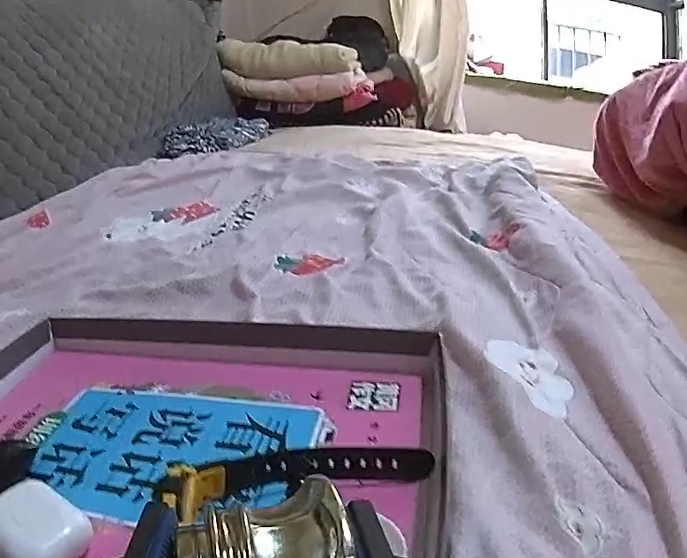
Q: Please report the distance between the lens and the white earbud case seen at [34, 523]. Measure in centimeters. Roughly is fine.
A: It's 19 centimeters away.
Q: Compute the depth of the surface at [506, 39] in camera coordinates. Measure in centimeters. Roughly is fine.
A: Depth: 321 centimeters.
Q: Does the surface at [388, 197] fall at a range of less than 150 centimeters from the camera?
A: Yes.
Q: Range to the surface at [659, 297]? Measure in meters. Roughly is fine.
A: Its depth is about 0.54 meters.
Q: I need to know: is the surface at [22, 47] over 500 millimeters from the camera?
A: Yes.
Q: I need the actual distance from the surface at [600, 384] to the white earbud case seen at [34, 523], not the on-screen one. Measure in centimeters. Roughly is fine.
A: About 35 centimeters.
